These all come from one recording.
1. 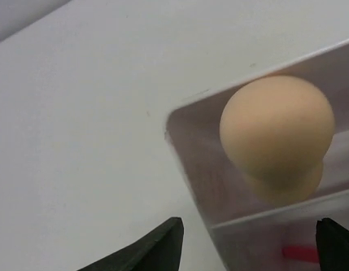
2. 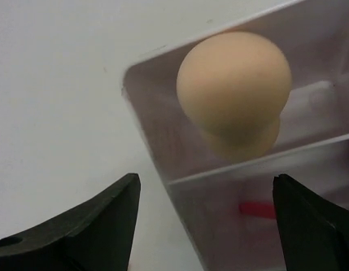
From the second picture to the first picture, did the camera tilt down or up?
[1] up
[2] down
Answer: [1]
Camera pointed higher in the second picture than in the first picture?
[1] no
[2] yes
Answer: [1]
